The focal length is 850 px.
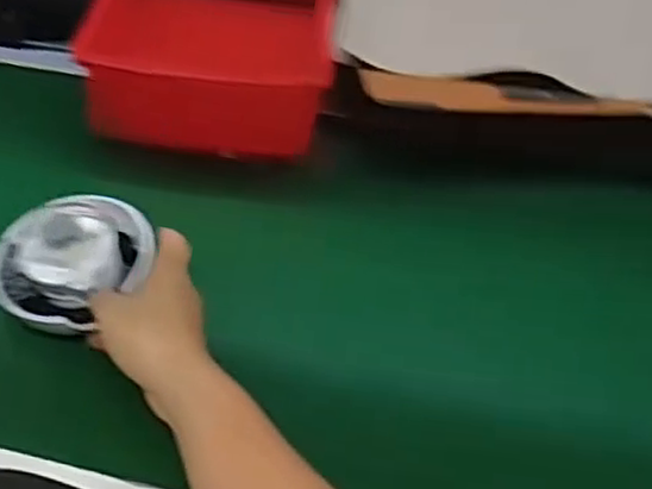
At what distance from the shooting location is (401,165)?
0.853 m

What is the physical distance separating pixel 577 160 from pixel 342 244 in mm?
232

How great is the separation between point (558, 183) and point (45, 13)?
507 mm

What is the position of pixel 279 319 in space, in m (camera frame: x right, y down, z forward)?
(-0.053, 0.079, 0.898)

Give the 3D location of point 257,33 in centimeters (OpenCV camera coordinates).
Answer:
(-6.0, -17.8, 71.6)

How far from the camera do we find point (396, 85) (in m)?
0.732

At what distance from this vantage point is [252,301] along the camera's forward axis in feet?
2.947

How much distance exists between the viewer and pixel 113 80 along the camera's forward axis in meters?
0.661

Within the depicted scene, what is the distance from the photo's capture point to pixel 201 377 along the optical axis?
0.452 m

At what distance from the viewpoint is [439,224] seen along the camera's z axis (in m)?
0.856

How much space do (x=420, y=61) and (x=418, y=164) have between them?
0.323 ft

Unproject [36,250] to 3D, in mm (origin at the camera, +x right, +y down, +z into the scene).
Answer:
(-195, 4, 547)

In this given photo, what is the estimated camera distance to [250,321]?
35.46 inches

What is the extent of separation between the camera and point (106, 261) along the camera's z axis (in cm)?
55.0

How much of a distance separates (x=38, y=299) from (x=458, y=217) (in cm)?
44.2

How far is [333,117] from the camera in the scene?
0.854 metres
